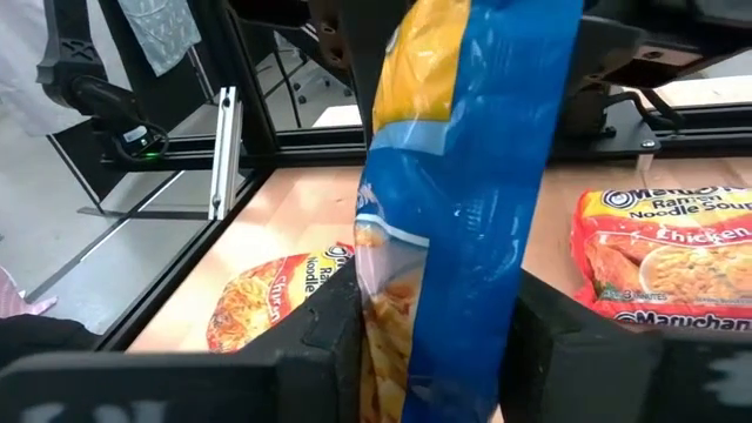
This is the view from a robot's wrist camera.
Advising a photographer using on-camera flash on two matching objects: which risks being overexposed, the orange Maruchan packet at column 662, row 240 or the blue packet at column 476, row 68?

the blue packet

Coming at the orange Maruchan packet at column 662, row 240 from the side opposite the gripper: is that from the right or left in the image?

right

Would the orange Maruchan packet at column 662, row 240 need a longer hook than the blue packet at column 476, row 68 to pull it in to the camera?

yes

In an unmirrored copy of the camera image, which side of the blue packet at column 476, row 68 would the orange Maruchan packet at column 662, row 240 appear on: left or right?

right

